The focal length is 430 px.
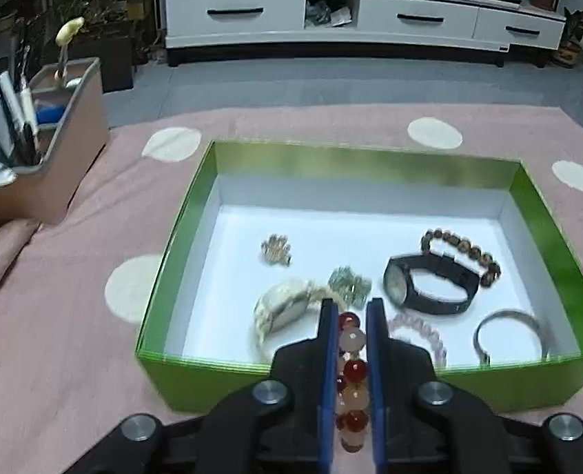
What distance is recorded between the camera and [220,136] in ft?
1.57

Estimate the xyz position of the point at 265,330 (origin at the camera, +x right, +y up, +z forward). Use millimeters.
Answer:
(-18, -62, 277)

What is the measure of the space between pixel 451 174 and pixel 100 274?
12.46 inches

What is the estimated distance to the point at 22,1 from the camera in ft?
8.36

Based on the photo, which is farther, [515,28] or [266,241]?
[515,28]

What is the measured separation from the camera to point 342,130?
50.3 centimetres

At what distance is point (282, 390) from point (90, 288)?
0.954 ft

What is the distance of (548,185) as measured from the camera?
1.419 feet

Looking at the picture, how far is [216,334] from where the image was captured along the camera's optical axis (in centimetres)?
29.5

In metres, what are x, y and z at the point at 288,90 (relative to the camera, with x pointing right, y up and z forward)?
(-0.020, 0.565, 1.580)

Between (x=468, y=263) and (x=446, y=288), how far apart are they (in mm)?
38

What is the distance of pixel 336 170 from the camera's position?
35.8 centimetres

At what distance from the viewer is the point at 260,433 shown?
75mm

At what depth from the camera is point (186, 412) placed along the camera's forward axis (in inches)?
9.89

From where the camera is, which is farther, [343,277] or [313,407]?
[343,277]

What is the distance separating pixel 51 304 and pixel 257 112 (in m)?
0.33

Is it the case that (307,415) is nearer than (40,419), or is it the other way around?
(307,415)

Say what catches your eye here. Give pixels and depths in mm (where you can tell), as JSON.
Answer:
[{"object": "green box", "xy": [182, 365], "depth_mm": 203}, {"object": "black watch", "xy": [422, 286]}, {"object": "pink organizer", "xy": [60, 152], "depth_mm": 367}, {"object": "TV stand", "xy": [364, 21], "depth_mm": 1681}, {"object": "brown bead bracelet", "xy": [475, 251]}, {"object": "silver bangle", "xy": [512, 331]}]
